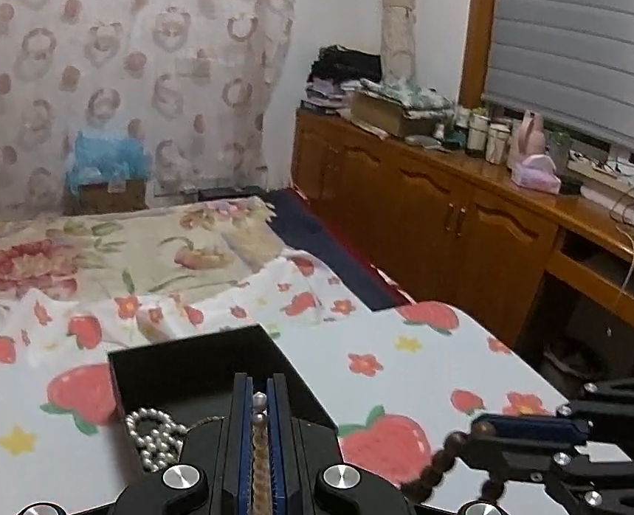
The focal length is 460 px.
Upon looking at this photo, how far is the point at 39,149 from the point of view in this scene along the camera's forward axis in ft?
5.64

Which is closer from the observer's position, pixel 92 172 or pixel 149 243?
pixel 149 243

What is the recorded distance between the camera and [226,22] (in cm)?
191.7

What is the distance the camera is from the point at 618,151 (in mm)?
1436

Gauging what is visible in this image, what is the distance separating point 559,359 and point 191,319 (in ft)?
4.32

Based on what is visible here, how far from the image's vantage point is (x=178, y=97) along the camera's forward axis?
78.10 inches

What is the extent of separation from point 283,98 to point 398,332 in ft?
6.63

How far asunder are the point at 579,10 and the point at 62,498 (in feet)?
6.74

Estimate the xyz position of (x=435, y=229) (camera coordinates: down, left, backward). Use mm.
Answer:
(-104, -446, -1662)

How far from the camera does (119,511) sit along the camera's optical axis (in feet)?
0.20

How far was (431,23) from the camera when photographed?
1.98 metres

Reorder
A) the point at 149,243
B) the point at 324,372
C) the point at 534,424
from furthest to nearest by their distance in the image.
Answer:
the point at 149,243 > the point at 324,372 > the point at 534,424

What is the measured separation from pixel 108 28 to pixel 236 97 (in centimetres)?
71.0

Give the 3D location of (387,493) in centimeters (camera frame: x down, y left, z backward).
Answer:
(4.2, -1.4, -7.4)

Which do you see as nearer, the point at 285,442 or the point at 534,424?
the point at 285,442

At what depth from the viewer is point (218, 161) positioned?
2.19m

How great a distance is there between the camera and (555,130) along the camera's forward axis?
5.061ft

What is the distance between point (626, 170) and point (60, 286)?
1870mm

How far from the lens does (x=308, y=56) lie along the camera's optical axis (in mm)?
2232

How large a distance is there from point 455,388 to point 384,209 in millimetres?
1525

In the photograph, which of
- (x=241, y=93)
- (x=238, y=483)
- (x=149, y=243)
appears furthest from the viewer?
(x=241, y=93)

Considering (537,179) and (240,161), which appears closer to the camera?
(537,179)

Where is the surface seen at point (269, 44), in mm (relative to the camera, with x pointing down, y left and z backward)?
(-1055, 212, -2065)
